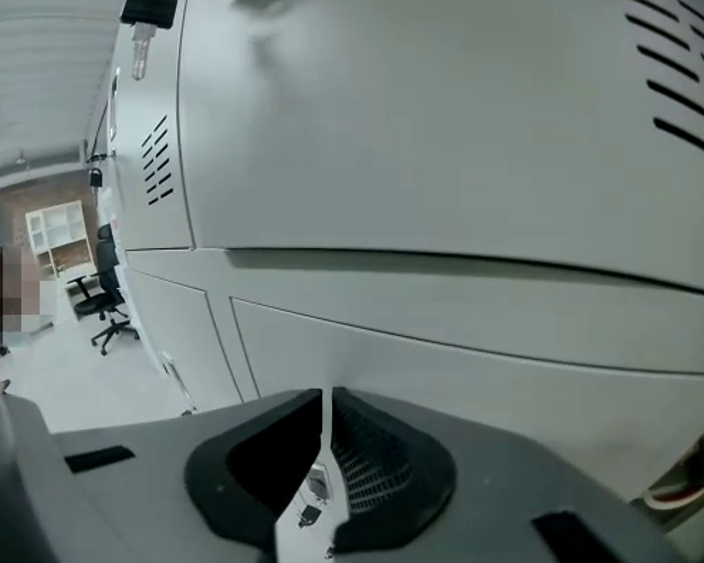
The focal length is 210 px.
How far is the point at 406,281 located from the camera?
0.068 meters

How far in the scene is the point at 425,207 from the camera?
0.177ft

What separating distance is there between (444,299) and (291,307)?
0.063 metres

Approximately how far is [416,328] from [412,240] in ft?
0.099

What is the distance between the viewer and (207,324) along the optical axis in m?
0.139

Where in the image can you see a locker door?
(470,116)

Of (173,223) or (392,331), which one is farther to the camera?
(173,223)

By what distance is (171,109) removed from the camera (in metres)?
0.090

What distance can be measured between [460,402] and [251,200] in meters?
0.122

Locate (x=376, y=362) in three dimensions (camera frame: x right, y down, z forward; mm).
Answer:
(10, 32, 83)

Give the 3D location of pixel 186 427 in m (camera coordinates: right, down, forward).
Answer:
(-0.056, 0.052, 0.053)

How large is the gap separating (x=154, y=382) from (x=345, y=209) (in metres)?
1.784

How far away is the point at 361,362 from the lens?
3.38 inches

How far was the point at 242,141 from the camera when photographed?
7.1 cm

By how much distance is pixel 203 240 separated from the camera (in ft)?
0.347

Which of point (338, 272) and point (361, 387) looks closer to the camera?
point (338, 272)

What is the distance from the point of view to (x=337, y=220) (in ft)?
0.221

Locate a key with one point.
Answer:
(149, 4)

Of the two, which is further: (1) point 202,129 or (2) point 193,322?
(2) point 193,322
